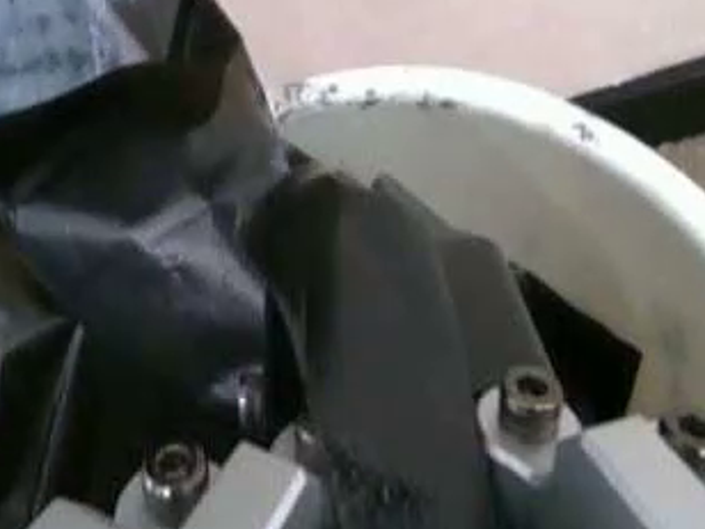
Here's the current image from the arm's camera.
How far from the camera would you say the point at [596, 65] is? 49.3 centimeters
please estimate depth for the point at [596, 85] 50.5 centimeters
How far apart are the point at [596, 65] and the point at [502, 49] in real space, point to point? 6.6 centimeters
